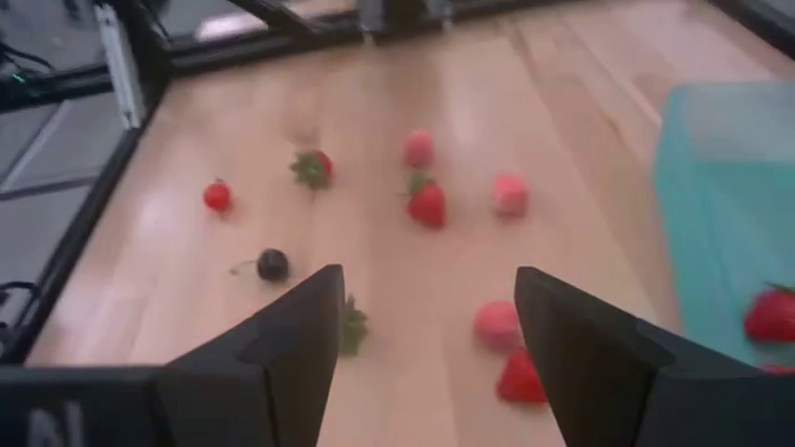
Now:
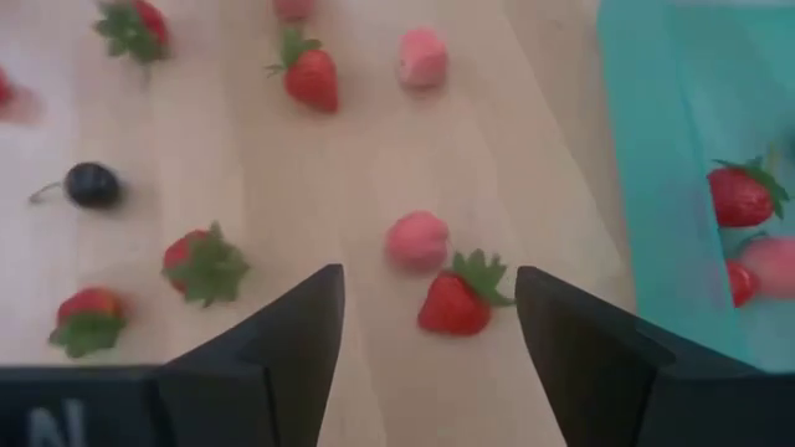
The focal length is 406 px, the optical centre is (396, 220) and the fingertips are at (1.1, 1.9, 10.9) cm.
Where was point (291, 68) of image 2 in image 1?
[414, 196]
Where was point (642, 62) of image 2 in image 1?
[686, 202]
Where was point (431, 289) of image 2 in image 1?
[507, 365]
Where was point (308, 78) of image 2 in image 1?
[425, 204]
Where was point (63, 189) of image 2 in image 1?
[256, 265]
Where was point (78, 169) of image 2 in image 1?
[267, 253]
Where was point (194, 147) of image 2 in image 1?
[340, 245]
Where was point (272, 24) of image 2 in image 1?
[403, 168]
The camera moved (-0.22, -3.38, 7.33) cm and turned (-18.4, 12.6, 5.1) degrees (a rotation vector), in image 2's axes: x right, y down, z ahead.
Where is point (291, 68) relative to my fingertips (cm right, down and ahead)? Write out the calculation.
In image 1: (414, 196)
Lens distortion: small
Without the rotation = (414, 196) rotated by (18.4, -12.6, -5.1) degrees = (313, 58)
Parallax in x = 313 − 291 = 22 px
Pixels from centre = 313 − 396 = -83 px
Depth = (focal length × move right − pixels from centre × move ahead) / parallax = (406 × (-0.22) − (-83) × 7.33) / 22 = (-89.32 − (-608.39)) / 22 = 519.07 / 22 = 23.6 cm
Right of the camera = (x − centre x) × depth / focal length = (291 − 396) × 23.6 / 406 = -6.1 cm
Down from the camera = (y − centre y) × depth / focal length = (68 − 220) × 23.6 / 406 = -8.8 cm
From the fingertips = (right, down, depth) − fingertips = (-6.1, -8.8, 23.6) − (1.1, 1.9, 10.9) = (-7.2, -10.7, 12.7) cm
Would closing now pinch that exact spot? no
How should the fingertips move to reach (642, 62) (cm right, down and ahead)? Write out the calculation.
In image 1: (686, 202)
Lens distortion: small
Without the rotation = (686, 202) rotated by (18.4, -12.6, -5.1) degrees = (575, 54)
Parallax in x = 575 − 642 = -67 px
Pixels from centre = 575 − 396 = 179 px
Depth = (focal length × move right − pixels from centre × move ahead) / parallax = (406 × (-0.22) − 179 × 7.33) / (-67) = (-89.32 − 1312.07) / (-67) = -1401.39 / (-67) = 20.9 cm
Right of the camera ≈ 12.9 cm
Down from the camera ≈ -8.3 cm
From the fingertips = (right, down, depth) − fingertips = (12.9, -8.3, 20.9) − (1.1, 1.9, 10.9) = (11.8, -10.2, 10.0) cm
Would closing now pinch that exact spot? no
